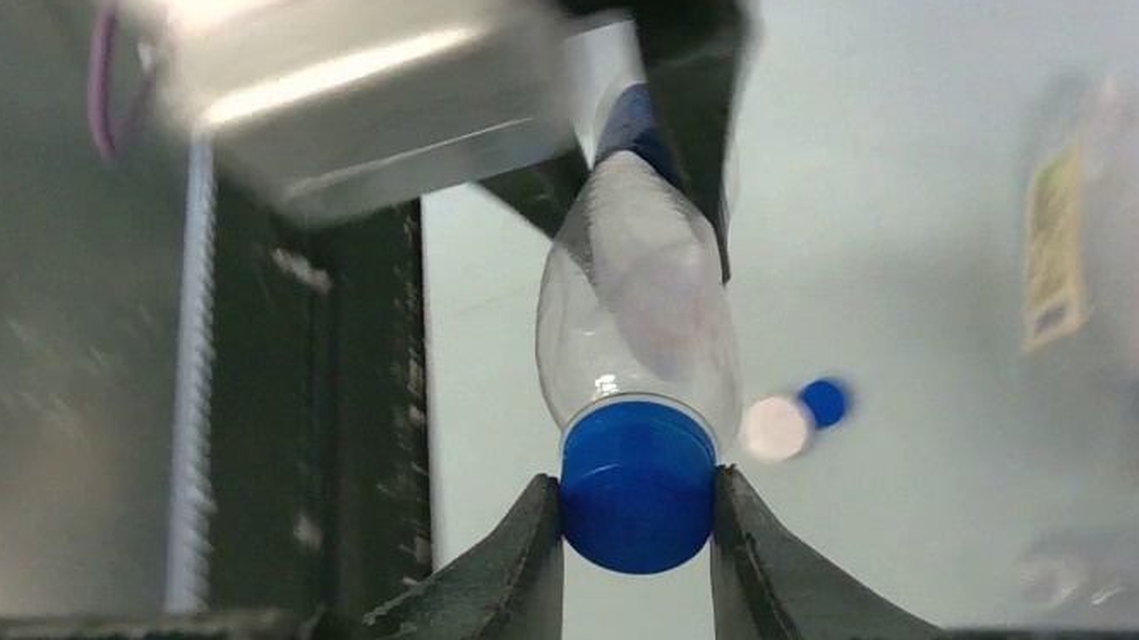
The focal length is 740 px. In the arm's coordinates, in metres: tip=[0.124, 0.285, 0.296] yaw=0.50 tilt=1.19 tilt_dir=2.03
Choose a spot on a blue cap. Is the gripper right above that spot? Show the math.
Blue cap: pixel (638, 453)
Going straight down, the gripper lands at: (639, 482)
Error right in the image ≈ -0.002 m
Error up in the image ≈ 0.001 m
Image right, in the arm's axes = (cos(yaw), sin(yaw)) = (cos(0.50), sin(0.50)) = (0.878, 0.479)
Image up, in the arm's axes = (-sin(yaw), cos(yaw)) = (-0.479, 0.878)
Move = error right × image right + error up × image up = -0.002 × (0.878, 0.479) + 0.001 × (-0.479, 0.878) = (-0.002, 0.000) m
Target = tip + move = (0.124, 0.285) + (-0.002, 0.000) = (0.122, 0.285) m
Length of the move = √((-0.002)² + 0.000²) = 0.002 m
Lined up (within 0.02 m)? 0.002 < 0.02, so yes
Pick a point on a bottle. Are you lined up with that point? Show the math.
Bottle: pixel (633, 320)
Going straight down, the gripper lands at: (639, 482)
Error right in the image ≈ -0.001 m
Error up in the image ≈ 0.034 m
Image right, in the arm's axes = (cos(yaw), sin(yaw)) = (cos(0.50), sin(0.50)) = (0.878, 0.479)
Image up, in the arm's axes = (-sin(yaw), cos(yaw)) = (-0.479, 0.878)
Move = error right × image right + error up × image up = -0.001 × (0.878, 0.479) + 0.034 × (-0.479, 0.878) = (-0.017, 0.029) m
Target = tip + move = (0.124, 0.285) + (-0.017, 0.029) = (0.107, 0.314) m
Length of the move = √((-0.017)² + 0.029²) = 0.034 m
Lined up (within 0.02 m)? 0.034 ≥ 0.02, so no
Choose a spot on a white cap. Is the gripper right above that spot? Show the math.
White cap: pixel (774, 419)
Going straight down, the gripper lands at: (639, 482)
Error right in the image ≈ 0.109 m
Error up in the image ≈ 0.092 m
Image right, in the arm's axes = (cos(yaw), sin(yaw)) = (cos(0.50), sin(0.50)) = (0.878, 0.479)
Image up, in the arm's axes = (-sin(yaw), cos(yaw)) = (-0.479, 0.878)
Move = error right × image right + error up × image up = 0.109 × (0.878, 0.479) + 0.092 × (-0.479, 0.878) = (0.052, 0.133) m
Target = tip + move = (0.124, 0.285) + (0.052, 0.133) = (0.176, 0.418) m
Length of the move = √(0.052² + 0.133²) = 0.143 m
Lined up (within 0.02 m)? 0.143 ≥ 0.02, so no
